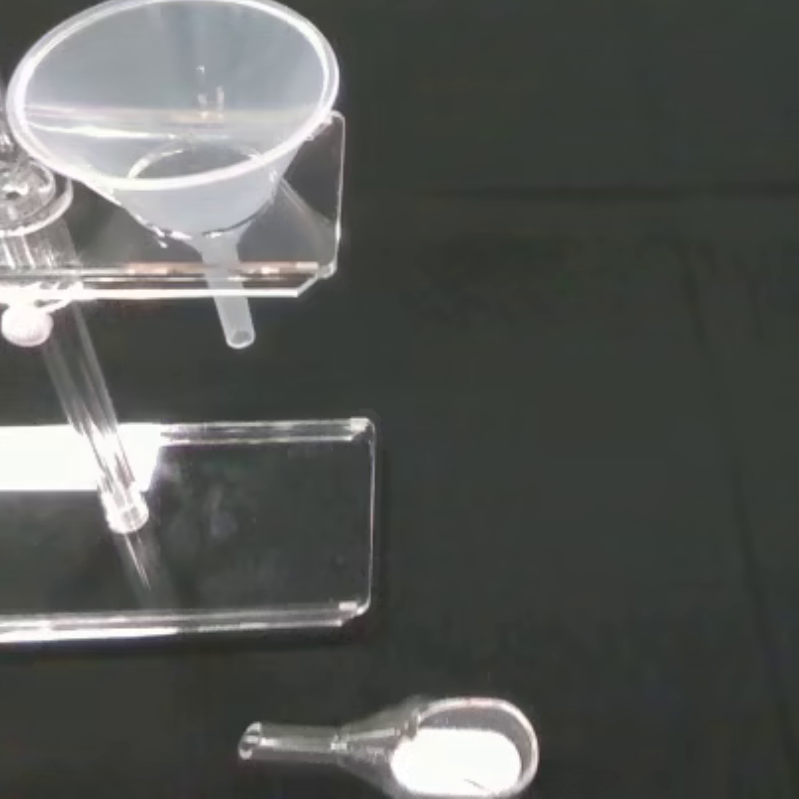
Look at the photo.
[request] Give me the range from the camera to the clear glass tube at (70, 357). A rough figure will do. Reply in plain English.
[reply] The clear glass tube at (70, 357) is at a depth of 0.42 meters.
